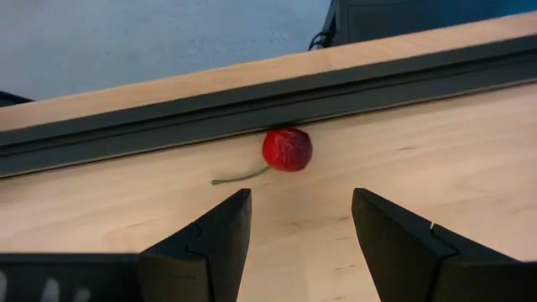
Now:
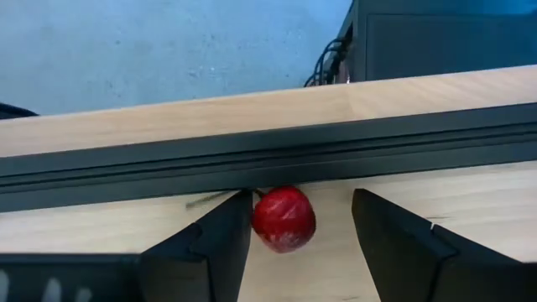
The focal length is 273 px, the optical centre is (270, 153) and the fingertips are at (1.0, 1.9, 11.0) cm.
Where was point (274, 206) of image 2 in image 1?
[277, 140]
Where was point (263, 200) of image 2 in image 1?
[268, 138]
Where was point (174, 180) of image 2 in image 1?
[184, 130]
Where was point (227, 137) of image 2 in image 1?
[230, 92]
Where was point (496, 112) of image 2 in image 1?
[445, 56]
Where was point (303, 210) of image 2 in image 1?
[304, 142]
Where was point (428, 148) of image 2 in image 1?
[396, 88]
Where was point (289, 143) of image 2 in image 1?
[284, 92]
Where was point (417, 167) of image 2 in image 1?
[390, 104]
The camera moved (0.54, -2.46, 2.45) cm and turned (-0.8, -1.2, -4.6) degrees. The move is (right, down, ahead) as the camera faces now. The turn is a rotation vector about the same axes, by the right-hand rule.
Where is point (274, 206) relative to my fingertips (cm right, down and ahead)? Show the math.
Match in image 1: (277, 140)
Lens distortion: small
Without the rotation = (277, 140) rotated by (0.8, 1.2, 4.6) degrees = (284, 137)
Parallax in y = 137 - 206 = -69 px
Pixels from centre = 137 - 153 = -16 px
Depth = (focal length · move down - pixels from centre · move ahead) / parallax = (273 · (-2.46) - (-16) · 2.45) / (-69) = (-671.58 - (-39.2)) / (-69) = -632.38 / (-69) = 9.2 cm
Right of the camera = (x - centre x) · depth / focal length = (274 - 270) · 9.2 / 273 = 0.1 cm
Down from the camera = (y - centre y) · depth / focal length = (206 - 153) · 9.2 / 273 = 1.8 cm
Offset = (right, down, depth) - fingertips = (0.1, 1.8, 9.2) - (1.0, 1.9, 11.0) = (-0.9, -0.1, -1.8) cm
Is that point where the fingertips would close? yes
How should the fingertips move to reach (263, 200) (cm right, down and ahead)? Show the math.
Match in image 1: (268, 138)
Lens distortion: small
Without the rotation = (268, 138) rotated by (0.8, 1.2, 4.6) degrees = (275, 134)
Parallax in y = 134 - 200 = -66 px
Pixels from centre = 134 - 153 = -19 px
Depth = (focal length · move down - pixels from centre · move ahead) / parallax = (273 · (-2.46) - (-19) · 2.45) / (-66) = (-671.58 - (-46.55)) / (-66) = -625.03 / (-66) = 9.5 cm
Right of the camera = (x - centre x) · depth / focal length = (263 - 270) · 9.5 / 273 = -0.2 cm
Down from the camera = (y - centre y) · depth / focal length = (200 - 153) · 9.5 / 273 = 1.6 cm
Offset = (right, down, depth) - fingertips = (-0.2, 1.6, 9.5) - (1.0, 1.9, 11.0) = (-1.2, -0.3, -1.5) cm
Is that point where the fingertips would close? yes
